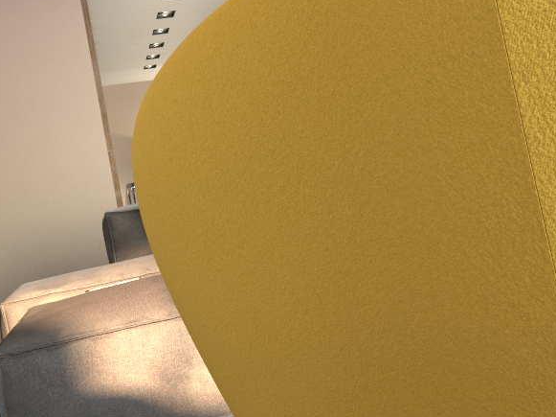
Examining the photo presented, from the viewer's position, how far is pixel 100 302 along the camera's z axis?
293cm

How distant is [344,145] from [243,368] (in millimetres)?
407

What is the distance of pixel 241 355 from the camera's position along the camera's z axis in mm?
1114

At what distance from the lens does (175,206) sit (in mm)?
1094

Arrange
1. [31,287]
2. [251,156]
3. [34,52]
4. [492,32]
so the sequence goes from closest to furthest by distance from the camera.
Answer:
[492,32], [251,156], [31,287], [34,52]

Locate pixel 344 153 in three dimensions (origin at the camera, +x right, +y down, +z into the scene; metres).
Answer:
(0.07, -0.05, 0.85)

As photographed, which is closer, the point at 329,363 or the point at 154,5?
the point at 329,363

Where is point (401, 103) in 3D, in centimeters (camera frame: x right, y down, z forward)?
(12, -10, 79)

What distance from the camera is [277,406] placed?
1.10 meters

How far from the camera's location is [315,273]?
3.06ft

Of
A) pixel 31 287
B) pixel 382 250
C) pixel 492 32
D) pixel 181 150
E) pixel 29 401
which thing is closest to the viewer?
pixel 492 32

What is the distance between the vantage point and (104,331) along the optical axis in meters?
2.64

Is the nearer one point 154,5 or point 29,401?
point 29,401

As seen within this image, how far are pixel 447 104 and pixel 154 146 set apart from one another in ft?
1.48

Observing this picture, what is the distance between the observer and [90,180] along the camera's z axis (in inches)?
277

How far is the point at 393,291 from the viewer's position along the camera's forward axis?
87 centimetres

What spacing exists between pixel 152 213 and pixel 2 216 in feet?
20.0

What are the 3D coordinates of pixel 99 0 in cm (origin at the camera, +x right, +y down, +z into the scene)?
(-160, -188, 777)

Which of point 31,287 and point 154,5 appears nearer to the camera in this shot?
point 31,287

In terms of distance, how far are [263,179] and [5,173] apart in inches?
251

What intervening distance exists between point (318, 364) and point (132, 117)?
13.6 meters

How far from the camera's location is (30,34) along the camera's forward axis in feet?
22.8

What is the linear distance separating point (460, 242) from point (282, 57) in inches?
10.2
